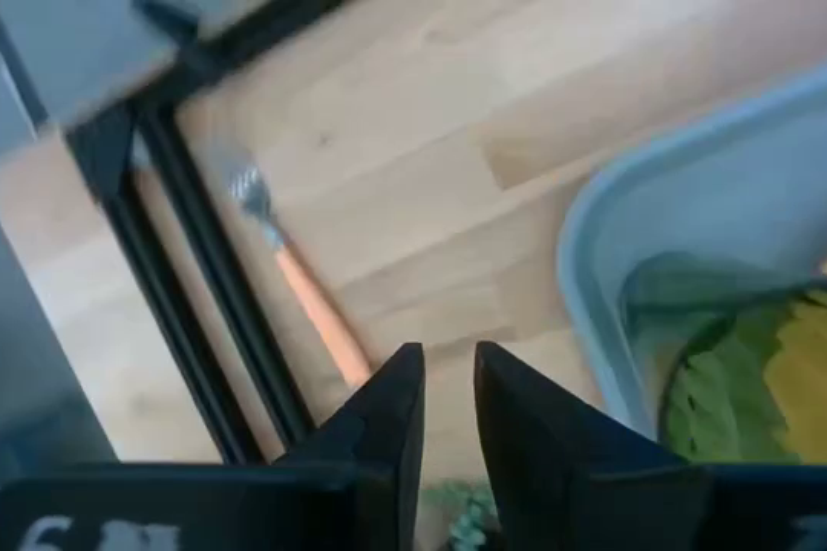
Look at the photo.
The gap between the jaw tips and the black frame rail @ 212,58 is about 28.3 cm.
